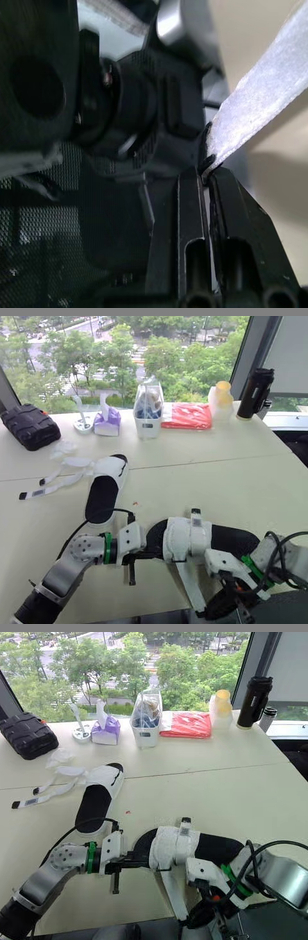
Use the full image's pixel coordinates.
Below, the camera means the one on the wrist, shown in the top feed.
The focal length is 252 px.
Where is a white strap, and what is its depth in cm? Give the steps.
Location: (283, 77)
Opposite edges: (268, 47), (305, 89)
Apparent size = sqrt((305 - 268)^2 + (89 - 47)^2) = 56 px
Actual size: about 2.1 cm
Distance = focal length * actual size / apparent size = 252 * 2.1 / 56 = 9.5 cm
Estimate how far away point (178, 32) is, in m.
0.243
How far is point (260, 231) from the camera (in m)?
0.066
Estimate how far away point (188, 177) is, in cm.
8.6
